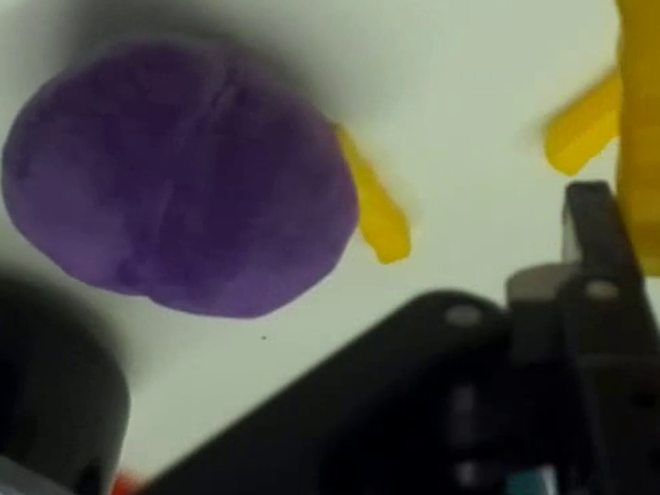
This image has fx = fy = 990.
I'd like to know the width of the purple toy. roughly 8.5 centimeters
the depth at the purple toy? roughly 22.8 centimeters
